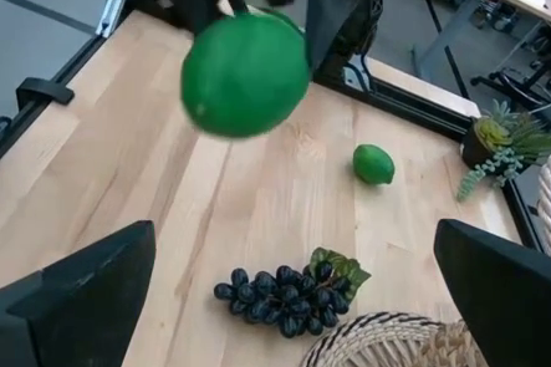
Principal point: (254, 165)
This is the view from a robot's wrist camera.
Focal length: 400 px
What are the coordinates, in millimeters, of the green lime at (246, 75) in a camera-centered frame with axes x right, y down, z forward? (-4, -45, 199)
